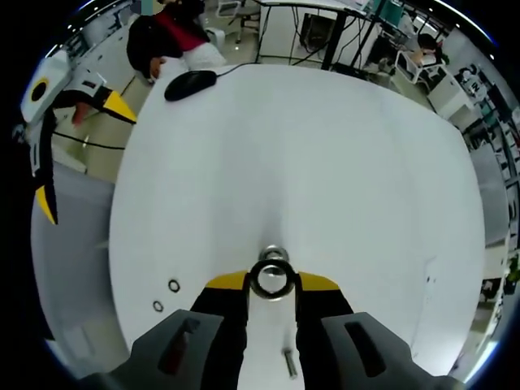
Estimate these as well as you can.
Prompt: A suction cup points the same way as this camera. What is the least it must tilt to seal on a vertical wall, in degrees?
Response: 74

